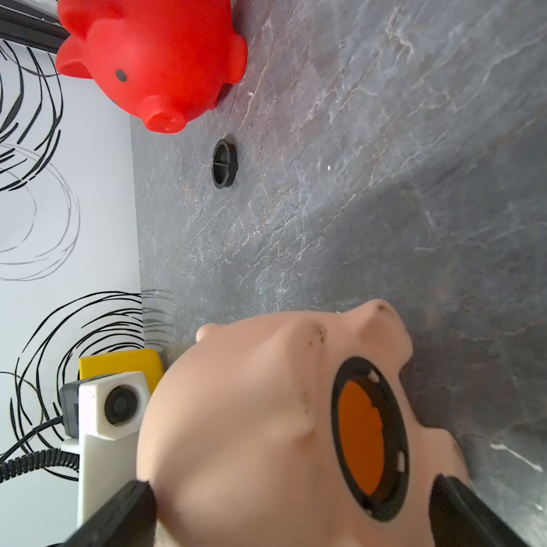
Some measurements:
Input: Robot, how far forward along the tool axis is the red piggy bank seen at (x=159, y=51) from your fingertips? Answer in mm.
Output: 184 mm
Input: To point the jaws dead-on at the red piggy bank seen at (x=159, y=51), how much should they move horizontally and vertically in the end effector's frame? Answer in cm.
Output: Left 8.7 cm / up 12.3 cm
